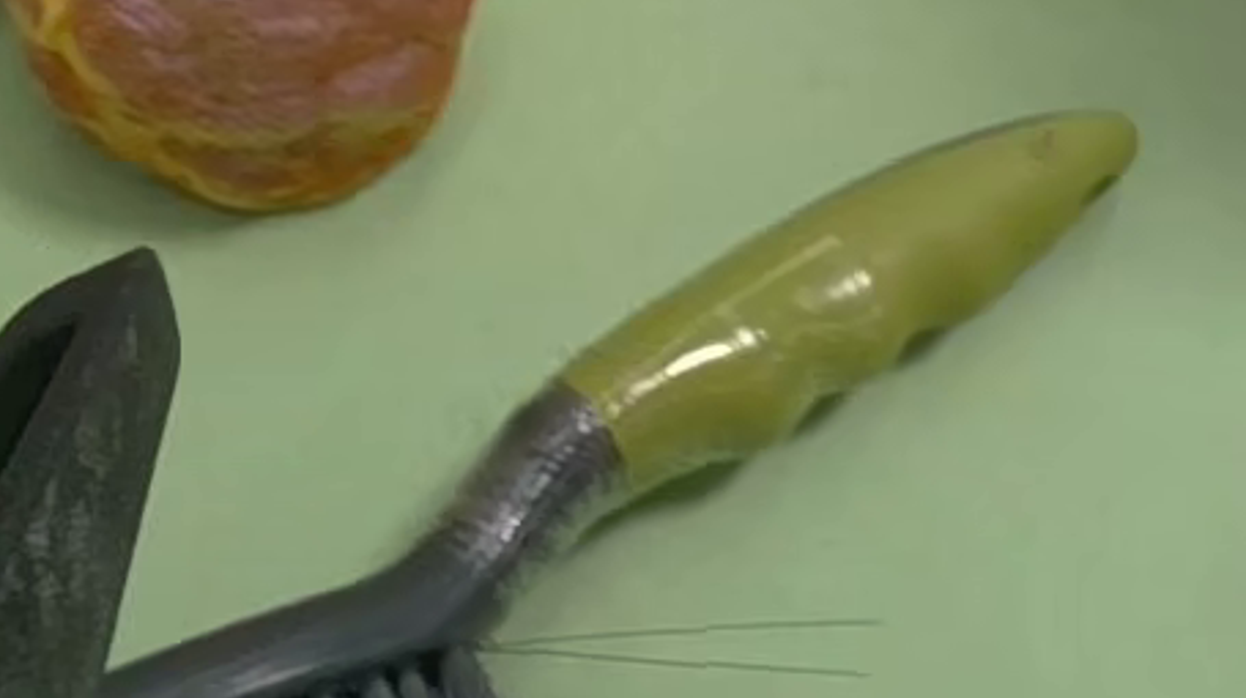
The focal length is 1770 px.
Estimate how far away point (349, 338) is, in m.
0.29
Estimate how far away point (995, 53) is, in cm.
33.1
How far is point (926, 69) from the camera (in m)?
0.33
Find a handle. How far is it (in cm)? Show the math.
Position in the image: (894, 258)
Endpoints: (811, 205), (904, 348)
Size in the image = sqrt((904 - 811)^2 + (348 - 205)^2) = 171 px
Real size: about 2.7 cm
Depth = focal length * real size / size in the image = 1770 * 2.7 / 171 = 27.9 cm
